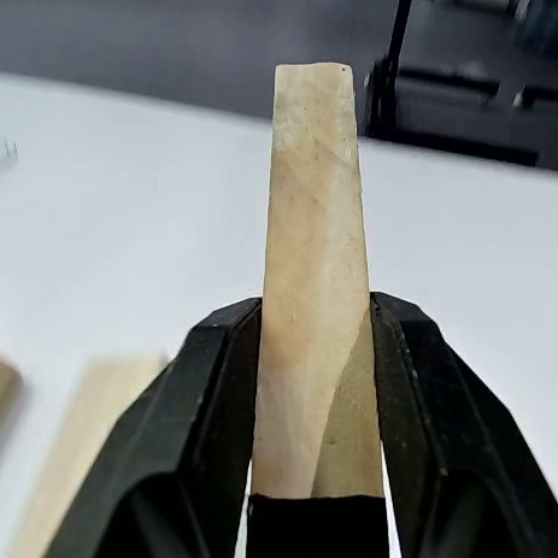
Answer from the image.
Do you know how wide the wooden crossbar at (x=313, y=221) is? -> about 28 mm
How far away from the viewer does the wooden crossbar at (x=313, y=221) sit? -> about 108 mm
